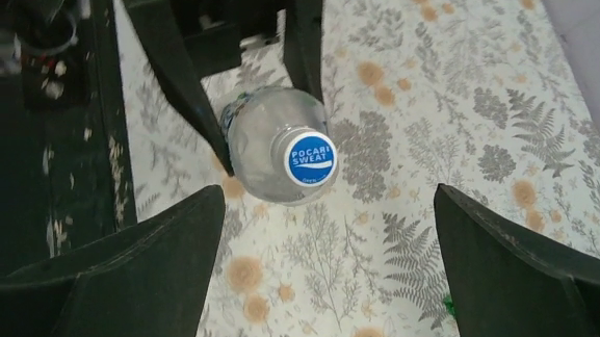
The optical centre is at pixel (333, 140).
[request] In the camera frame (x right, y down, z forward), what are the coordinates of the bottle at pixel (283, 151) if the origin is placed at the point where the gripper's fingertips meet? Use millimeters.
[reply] (-24, -14, 60)
